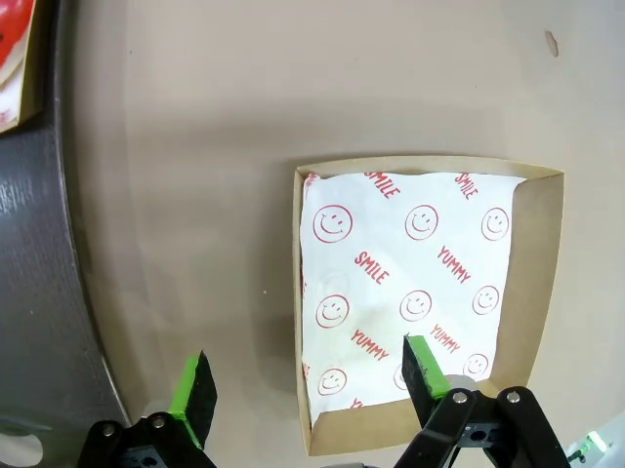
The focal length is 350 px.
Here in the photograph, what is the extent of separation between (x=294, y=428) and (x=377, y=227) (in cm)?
12.9

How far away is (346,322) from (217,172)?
9.7 cm

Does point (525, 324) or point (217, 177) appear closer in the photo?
point (217, 177)

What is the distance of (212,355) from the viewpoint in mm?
173

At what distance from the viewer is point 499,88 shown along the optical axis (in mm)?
157

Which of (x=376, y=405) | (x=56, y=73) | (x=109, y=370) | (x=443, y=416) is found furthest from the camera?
(x=376, y=405)

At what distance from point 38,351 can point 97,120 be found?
138 millimetres

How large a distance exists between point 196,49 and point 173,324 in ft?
0.43

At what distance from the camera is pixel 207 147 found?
14.8 centimetres

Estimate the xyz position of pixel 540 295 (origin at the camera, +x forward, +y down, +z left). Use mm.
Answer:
(166, 32, -126)

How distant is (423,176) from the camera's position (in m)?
0.16

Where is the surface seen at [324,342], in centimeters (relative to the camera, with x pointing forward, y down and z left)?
(17.6, 5.3, -0.7)

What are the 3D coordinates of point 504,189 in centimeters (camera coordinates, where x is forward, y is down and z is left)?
(17.0, -2.7, -10.4)

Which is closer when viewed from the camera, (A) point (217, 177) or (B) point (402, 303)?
(A) point (217, 177)

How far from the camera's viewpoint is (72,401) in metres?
0.17

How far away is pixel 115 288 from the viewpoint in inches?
6.20

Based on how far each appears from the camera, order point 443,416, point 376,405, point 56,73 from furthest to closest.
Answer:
point 376,405
point 56,73
point 443,416

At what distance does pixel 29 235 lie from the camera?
5.55 inches

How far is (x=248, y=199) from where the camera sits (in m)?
0.16

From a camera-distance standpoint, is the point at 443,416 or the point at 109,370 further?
the point at 109,370

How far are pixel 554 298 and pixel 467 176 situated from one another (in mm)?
117

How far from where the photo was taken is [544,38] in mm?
152

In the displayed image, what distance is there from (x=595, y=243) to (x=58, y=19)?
348 mm
